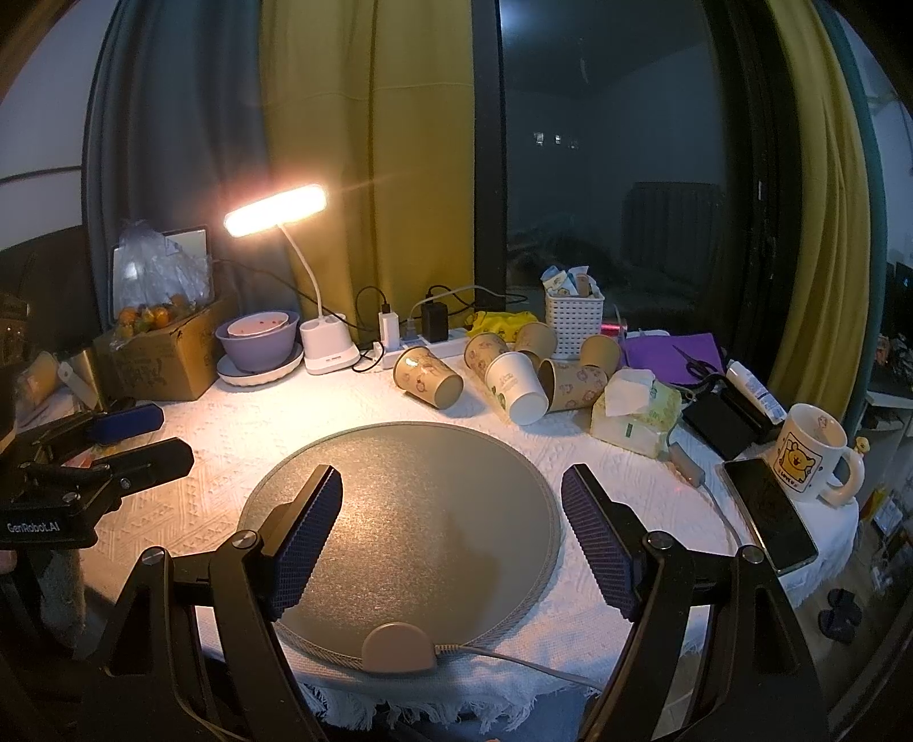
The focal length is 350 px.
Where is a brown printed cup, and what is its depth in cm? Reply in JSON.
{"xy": [428, 377], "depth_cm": 46.8}
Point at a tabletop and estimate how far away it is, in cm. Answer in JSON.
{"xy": [189, 503], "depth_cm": 29.5}
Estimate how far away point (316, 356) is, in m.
0.61
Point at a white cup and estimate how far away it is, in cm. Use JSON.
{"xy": [517, 386], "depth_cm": 42.6}
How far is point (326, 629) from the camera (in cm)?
19.7
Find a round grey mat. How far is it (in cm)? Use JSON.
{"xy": [400, 514], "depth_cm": 30.9}
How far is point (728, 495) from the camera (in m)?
0.28
